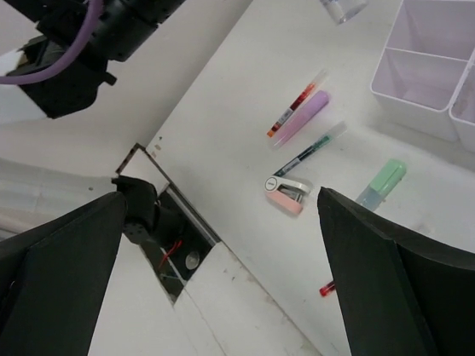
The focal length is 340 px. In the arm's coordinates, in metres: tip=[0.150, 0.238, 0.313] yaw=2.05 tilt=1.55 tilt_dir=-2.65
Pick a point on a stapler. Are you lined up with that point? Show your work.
Stapler: at (286, 194)
Spot straight below the gripper: (414, 316)
Offset right in the image ≈ -0.109 m
Offset up in the image ≈ 0.170 m
Image right, in the arm's axes = (cos(yaw), sin(yaw)) = (cos(2.05), sin(2.05)) = (-0.461, 0.887)
Image up, in the arm's axes = (-sin(yaw), cos(yaw)) = (-0.887, -0.461)
Move = offset right × image right + offset up × image up = -0.109 × (-0.461, 0.887) + 0.170 × (-0.887, -0.461) = (-0.101, -0.175) m
Goal = tip + move = (0.150, 0.238) + (-0.101, -0.175) = (0.049, 0.063) m
Length of the move = √((-0.101)² + (-0.175)²) = 0.202 m
Lined up (within 0.02 m)? 0.202 ≥ 0.02, so no
